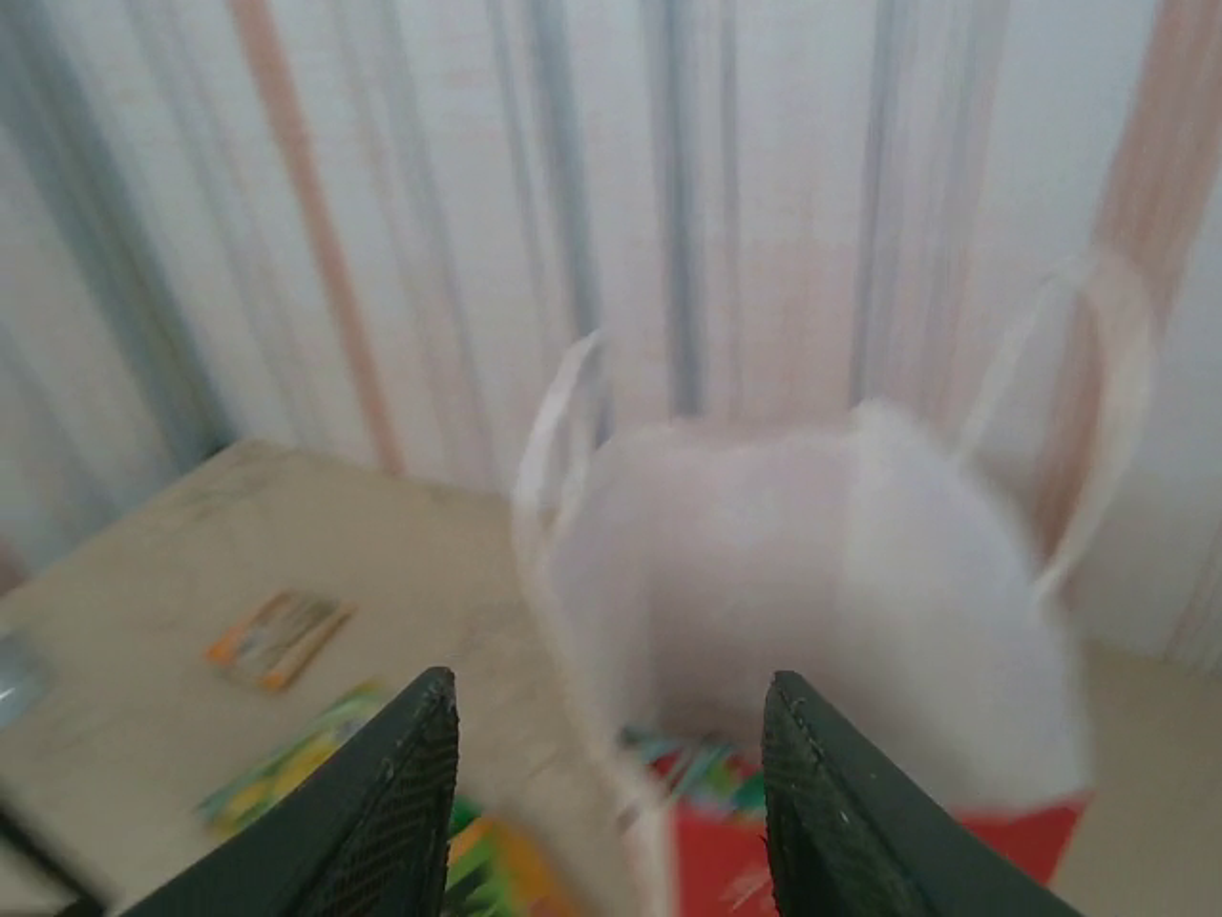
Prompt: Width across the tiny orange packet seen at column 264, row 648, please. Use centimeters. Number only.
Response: 9.1

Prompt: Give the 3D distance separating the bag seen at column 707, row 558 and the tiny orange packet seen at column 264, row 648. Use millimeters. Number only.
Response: 399

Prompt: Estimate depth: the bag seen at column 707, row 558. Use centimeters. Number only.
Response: 39.5

